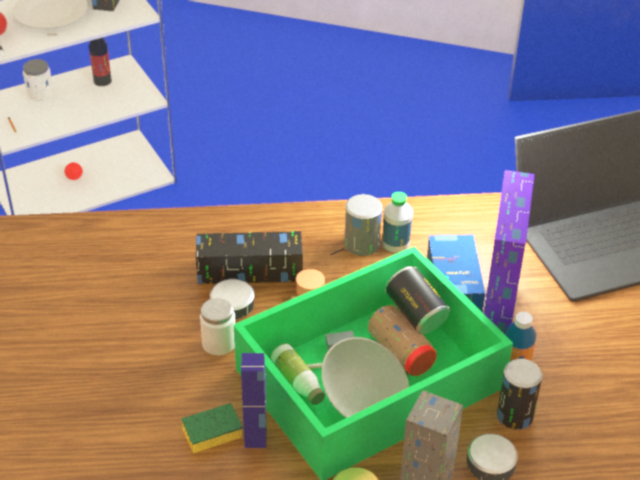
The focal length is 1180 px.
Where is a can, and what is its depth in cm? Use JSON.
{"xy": [362, 225], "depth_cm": 238.3}
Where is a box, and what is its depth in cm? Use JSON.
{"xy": [459, 264], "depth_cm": 234.5}
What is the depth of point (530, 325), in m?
2.132
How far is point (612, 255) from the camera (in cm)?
243.7
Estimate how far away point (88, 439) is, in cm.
208.3
